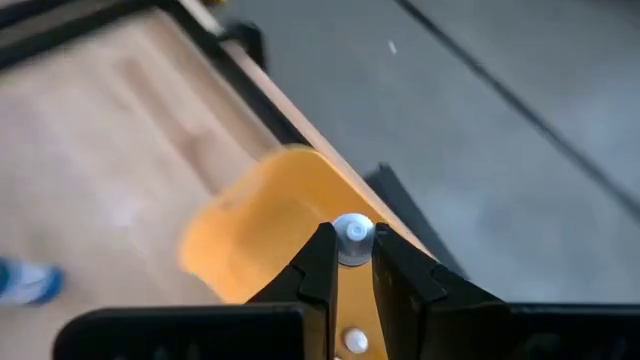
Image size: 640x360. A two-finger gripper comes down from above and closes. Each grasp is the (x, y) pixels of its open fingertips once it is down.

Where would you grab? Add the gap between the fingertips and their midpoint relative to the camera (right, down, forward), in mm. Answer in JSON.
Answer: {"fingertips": [[226, 58], [232, 16]], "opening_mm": 68, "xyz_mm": [-119, -180, 402]}

